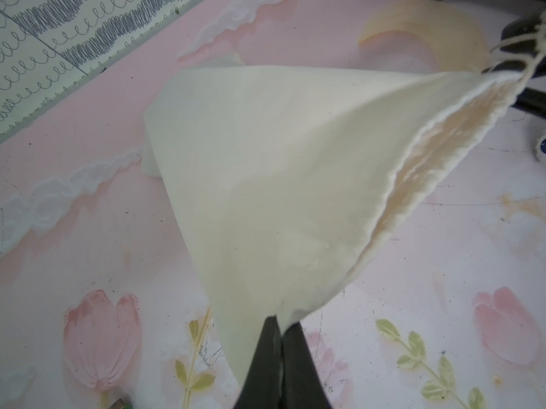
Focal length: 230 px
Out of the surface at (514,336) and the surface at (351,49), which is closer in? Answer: the surface at (514,336)
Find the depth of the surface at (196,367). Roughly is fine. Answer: around 272mm
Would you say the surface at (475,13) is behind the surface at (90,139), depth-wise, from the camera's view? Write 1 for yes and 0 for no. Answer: 0
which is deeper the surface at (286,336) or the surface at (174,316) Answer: the surface at (174,316)
